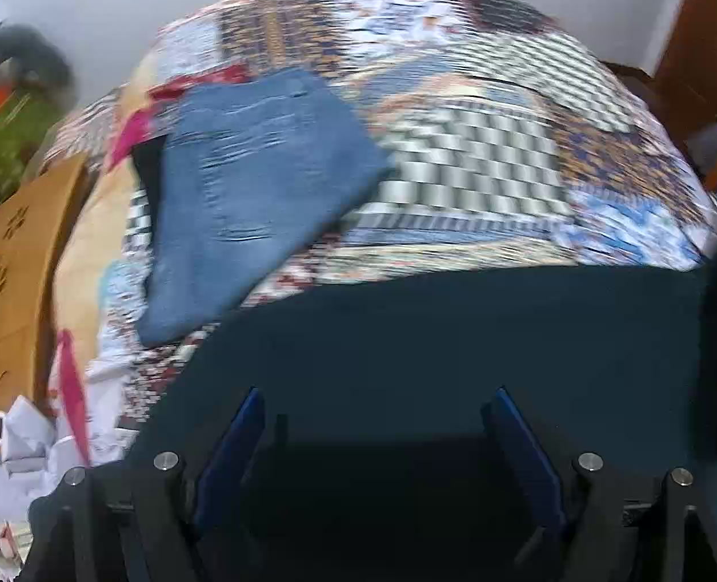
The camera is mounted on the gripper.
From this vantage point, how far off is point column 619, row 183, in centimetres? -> Roughly 27.8 cm.
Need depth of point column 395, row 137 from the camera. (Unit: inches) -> Somewhere near 9.5 in.
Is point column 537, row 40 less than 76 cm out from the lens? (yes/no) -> Yes
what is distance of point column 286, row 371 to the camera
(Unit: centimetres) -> That's 15.2 cm.
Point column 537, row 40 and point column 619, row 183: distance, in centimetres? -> Just about 27.5 cm.
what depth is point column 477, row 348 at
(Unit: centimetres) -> I'd say 13.9 cm.
